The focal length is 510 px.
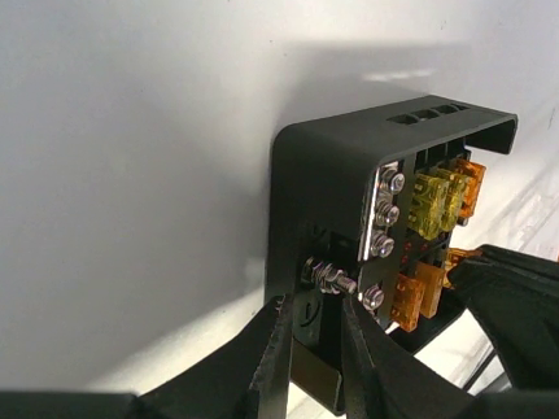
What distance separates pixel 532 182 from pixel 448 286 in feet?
0.566

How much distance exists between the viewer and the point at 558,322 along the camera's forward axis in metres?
0.151

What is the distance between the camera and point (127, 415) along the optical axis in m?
0.038

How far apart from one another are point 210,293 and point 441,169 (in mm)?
83

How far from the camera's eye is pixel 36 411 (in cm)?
3.7

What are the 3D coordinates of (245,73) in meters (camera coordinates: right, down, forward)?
(-0.008, -0.033, 0.127)

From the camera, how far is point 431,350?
11.89 inches

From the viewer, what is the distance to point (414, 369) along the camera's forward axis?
0.090 metres

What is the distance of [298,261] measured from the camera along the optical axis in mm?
146

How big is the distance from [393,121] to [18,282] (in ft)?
0.356

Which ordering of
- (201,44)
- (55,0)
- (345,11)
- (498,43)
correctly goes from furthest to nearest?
(498,43)
(345,11)
(201,44)
(55,0)

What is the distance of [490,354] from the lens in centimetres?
39.9

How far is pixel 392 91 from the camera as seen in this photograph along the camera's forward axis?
174 millimetres

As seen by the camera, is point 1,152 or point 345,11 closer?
point 1,152

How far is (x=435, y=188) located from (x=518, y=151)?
0.155 m

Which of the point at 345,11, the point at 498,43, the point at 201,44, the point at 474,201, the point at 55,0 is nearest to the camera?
the point at 55,0

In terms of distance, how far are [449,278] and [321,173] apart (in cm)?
8.1

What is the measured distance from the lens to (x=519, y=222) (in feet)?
1.087

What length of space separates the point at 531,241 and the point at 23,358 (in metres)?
0.358

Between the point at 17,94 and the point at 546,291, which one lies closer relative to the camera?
the point at 17,94

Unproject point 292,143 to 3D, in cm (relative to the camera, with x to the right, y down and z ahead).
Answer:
(0.4, -1.8, 13.8)

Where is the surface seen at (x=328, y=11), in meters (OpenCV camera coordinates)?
(0.013, -0.053, 0.139)

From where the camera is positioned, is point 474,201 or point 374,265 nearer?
point 374,265
